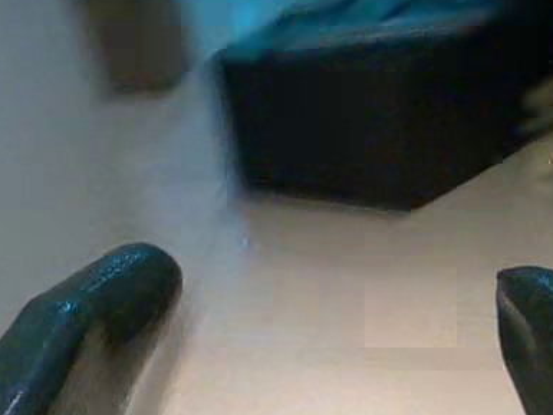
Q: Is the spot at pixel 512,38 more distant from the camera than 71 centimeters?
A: yes
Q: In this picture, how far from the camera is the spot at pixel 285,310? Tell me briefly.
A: Approximately 90.7 centimeters.
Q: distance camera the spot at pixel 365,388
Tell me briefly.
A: Its depth is about 79.0 centimeters.
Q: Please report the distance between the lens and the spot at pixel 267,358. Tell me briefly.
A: About 84.3 centimeters from the camera.
